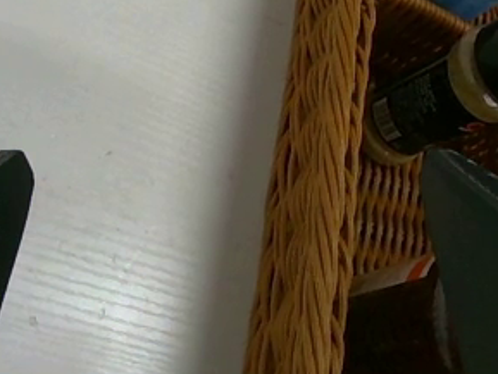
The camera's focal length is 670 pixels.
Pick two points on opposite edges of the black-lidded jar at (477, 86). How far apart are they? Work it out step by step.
Physical span ≈ 3.4 cm
Edge pixels: (456, 44), (495, 121)
Span in the image = sqrt((495 - 456)^2 + (121 - 44)^2) = 86 px
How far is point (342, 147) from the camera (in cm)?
24.7
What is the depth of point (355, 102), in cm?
26.3
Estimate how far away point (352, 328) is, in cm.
24.1
